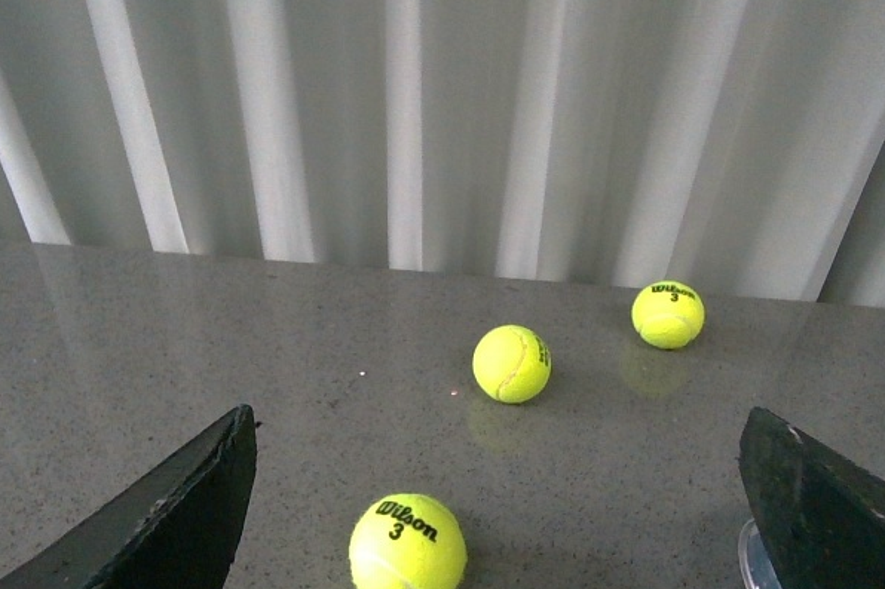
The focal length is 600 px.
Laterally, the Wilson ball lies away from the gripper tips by 1.0 inches to the left.
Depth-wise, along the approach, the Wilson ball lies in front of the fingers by 5.4 inches.
